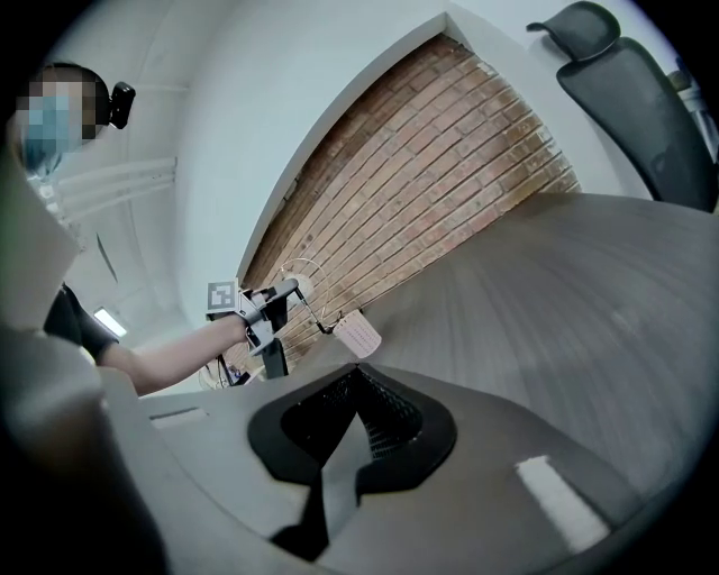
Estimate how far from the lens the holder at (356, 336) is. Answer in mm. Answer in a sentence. Measured from the camera, the holder at (356, 336) is 396mm away.
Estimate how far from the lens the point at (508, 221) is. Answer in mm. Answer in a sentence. Measured from the camera, the point at (508, 221) is 404mm away.
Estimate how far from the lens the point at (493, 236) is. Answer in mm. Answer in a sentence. Measured from the camera, the point at (493, 236) is 414mm away.
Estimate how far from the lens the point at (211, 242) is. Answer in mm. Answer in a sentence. Measured from the camera, the point at (211, 242) is 1009mm away.
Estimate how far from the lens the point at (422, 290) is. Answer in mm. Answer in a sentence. Measured from the camera, the point at (422, 290) is 499mm away.
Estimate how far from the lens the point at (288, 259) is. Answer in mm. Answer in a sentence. Measured from the camera, the point at (288, 259) is 940mm away.
